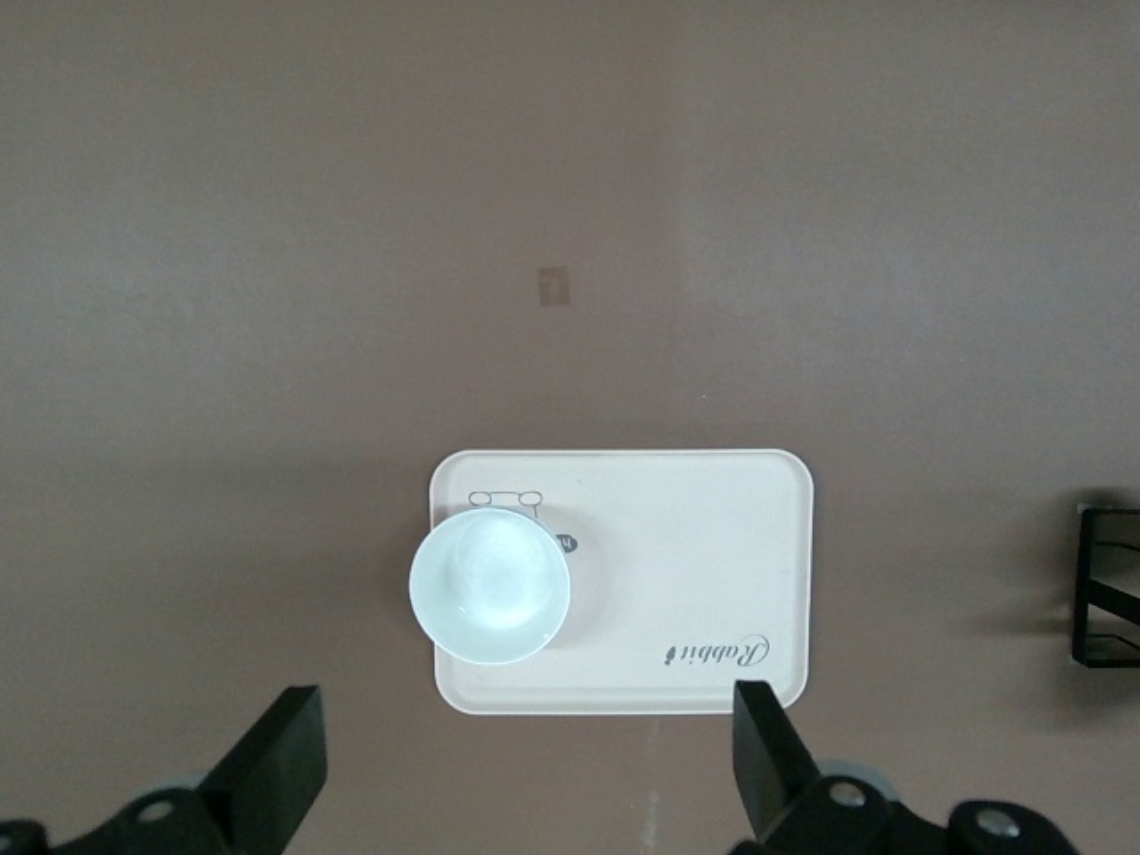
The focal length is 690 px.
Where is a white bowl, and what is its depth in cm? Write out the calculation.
Location: (488, 586)
Opposite edges: (410, 586), (569, 586)
Size in the image = 569 − 410 = 159 px
Actual size ≈ 11.7 cm
Distance from the camera = focal length × actual size ÷ size in the image = 690 × 11.7 ÷ 159 = 50.8 cm
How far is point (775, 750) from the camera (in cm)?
11.9
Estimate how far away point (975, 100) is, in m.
0.527
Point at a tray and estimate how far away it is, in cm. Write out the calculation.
Location: (686, 544)
Opposite edges: (620, 452), (622, 714)
Size in the image = √((622 − 620)² + (714 − 452)²) = 262 px
Actual size ≈ 22.0 cm
Distance from the camera = focal length × actual size ÷ size in the image = 690 × 22.0 ÷ 262 = 57.9 cm
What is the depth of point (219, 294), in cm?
54.7
